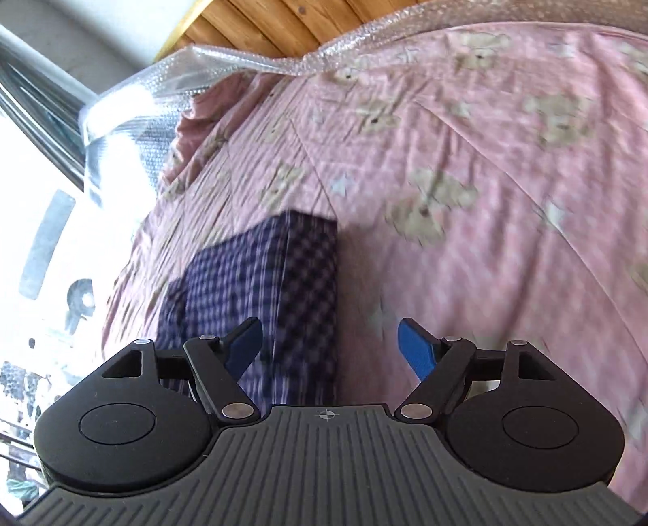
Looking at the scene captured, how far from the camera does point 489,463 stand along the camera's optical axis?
0.141 feet

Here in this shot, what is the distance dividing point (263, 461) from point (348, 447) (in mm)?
16

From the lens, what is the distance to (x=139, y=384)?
0.063 m

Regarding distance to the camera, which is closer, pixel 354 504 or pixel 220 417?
pixel 354 504

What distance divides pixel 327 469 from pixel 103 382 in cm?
6.3

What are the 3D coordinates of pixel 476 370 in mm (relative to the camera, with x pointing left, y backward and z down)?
(-47, -86, 31)

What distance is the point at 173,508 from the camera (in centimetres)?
3.3

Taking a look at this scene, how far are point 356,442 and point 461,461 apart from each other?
0.070ft

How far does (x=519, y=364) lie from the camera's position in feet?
0.265

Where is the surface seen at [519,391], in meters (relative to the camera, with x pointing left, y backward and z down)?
(-0.048, -0.062, 0.029)

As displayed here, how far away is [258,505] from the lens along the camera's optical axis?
0.037 m

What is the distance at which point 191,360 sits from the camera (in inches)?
3.21

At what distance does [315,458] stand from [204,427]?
0.081 ft

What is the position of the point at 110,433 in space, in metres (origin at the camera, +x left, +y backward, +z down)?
(0.048, -0.045, 0.034)

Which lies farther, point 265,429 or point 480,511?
point 265,429

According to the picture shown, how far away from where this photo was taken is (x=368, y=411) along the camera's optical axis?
0.061 m

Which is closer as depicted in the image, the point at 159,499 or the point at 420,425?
the point at 159,499

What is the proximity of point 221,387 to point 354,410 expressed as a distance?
34 millimetres

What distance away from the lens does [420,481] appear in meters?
0.042

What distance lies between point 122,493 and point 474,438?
6.9 centimetres

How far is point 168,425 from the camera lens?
5.2 cm
